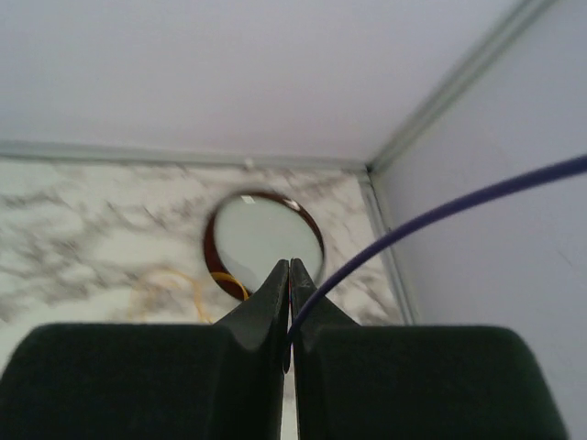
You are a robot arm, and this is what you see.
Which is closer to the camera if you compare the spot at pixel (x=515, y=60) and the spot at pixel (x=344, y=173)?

spot at pixel (x=515, y=60)

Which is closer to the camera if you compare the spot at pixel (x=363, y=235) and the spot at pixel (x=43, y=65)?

spot at pixel (x=43, y=65)

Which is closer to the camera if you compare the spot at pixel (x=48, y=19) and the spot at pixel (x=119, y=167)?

spot at pixel (x=48, y=19)

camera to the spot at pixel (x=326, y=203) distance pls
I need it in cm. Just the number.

68.9

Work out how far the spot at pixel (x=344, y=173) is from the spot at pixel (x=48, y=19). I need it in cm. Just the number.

52.5

